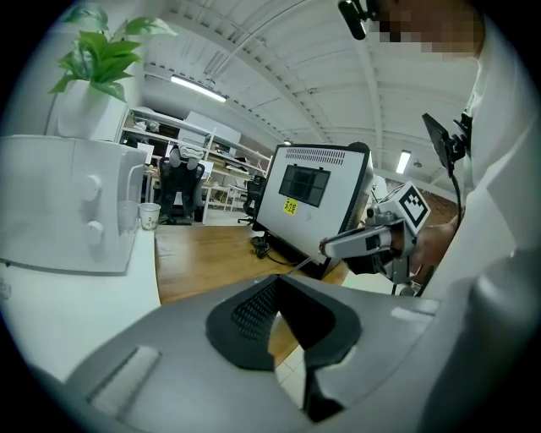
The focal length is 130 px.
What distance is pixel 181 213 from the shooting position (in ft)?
4.426

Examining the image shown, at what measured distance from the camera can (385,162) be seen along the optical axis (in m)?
2.968

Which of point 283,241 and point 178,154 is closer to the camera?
point 283,241

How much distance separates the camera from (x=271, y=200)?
592 millimetres

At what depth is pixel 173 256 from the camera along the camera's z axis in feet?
1.057

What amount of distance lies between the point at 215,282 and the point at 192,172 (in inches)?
54.75

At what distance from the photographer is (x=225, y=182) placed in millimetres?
3570

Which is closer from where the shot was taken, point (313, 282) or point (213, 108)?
point (313, 282)

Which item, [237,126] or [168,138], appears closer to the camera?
[168,138]

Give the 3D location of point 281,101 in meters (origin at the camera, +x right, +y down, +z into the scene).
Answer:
(0.175, -2.559, 2.279)

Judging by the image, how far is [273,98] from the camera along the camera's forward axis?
7.371 feet

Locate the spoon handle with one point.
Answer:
(304,261)

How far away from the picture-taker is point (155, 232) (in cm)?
37.9

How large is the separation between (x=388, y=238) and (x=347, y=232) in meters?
0.073

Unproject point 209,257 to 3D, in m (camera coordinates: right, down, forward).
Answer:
(-0.212, 0.138, 0.387)

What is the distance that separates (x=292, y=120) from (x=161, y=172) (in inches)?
128.64

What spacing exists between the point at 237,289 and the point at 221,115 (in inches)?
173.93

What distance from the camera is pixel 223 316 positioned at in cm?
4.8
